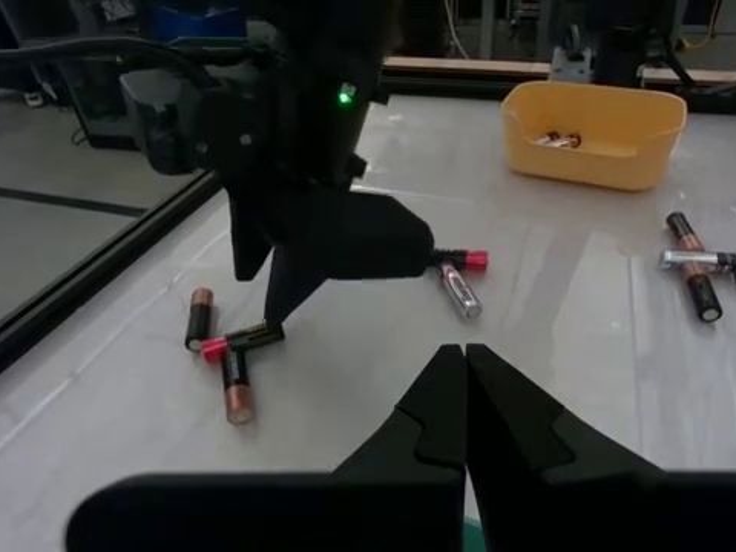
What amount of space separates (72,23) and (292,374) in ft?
12.346

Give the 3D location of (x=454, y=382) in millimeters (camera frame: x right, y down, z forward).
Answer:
(15, 18, 82)

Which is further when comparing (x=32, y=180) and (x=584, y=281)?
(x=32, y=180)

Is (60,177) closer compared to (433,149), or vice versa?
(433,149)

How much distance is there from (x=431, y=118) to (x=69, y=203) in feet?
7.213

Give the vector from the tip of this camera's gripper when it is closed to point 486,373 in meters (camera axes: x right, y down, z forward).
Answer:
(0.000, -0.003, -0.023)

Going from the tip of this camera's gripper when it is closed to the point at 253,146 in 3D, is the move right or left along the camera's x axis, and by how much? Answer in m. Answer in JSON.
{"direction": "left", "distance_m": 0.071}

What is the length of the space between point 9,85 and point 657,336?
4.229 metres

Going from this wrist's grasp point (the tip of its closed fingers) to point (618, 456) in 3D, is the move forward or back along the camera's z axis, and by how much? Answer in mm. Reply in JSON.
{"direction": "back", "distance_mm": 51}

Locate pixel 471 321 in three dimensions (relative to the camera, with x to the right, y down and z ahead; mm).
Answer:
(67, 29, 316)

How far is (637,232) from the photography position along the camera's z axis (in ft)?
1.231

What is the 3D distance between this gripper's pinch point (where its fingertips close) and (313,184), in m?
0.161

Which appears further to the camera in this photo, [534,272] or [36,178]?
[36,178]

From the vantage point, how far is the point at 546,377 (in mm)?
274

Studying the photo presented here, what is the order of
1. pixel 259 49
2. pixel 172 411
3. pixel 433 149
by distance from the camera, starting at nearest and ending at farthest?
pixel 259 49 < pixel 172 411 < pixel 433 149

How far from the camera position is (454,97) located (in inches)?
25.23

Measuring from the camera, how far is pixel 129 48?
215 mm

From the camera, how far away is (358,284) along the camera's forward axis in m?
0.356

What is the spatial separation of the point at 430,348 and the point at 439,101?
1.418 ft

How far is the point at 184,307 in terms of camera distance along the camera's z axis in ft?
1.160

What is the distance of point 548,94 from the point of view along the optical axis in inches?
19.15

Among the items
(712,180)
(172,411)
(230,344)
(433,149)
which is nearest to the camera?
(172,411)

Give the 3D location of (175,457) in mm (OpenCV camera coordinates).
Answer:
(-97, 92, 259)

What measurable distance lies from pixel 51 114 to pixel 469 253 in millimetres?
3729

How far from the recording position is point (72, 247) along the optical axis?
6.547ft

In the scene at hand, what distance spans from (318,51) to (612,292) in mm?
240

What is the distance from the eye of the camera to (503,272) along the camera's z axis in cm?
35.2
